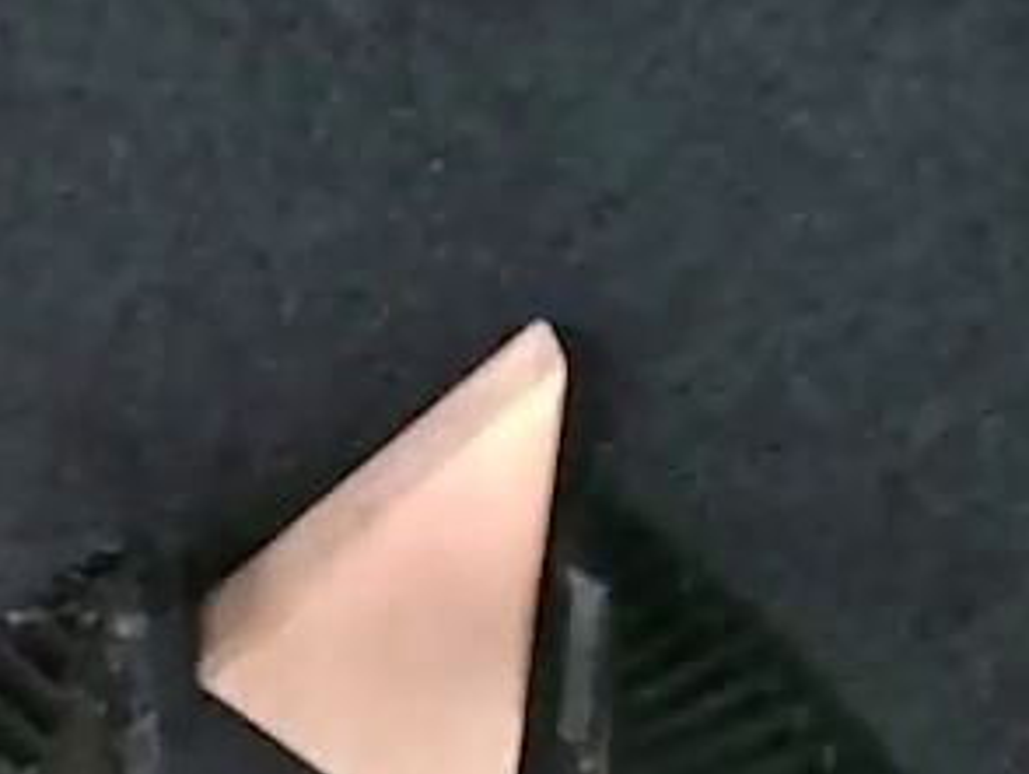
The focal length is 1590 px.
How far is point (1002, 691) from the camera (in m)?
0.135
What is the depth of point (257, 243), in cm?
11.7
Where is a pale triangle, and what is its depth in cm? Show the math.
Pixel: (407, 656)
Edge pixels: (233, 575), (532, 612)
Apparent span = sqrt((532 - 233)^2 + (612 - 575)^2) = 301 px
True span ≈ 2.4 cm
Depth = focal length * true span / apparent span = 1590 * 2.4 / 301 = 12.7 cm
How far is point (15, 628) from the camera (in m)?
0.114
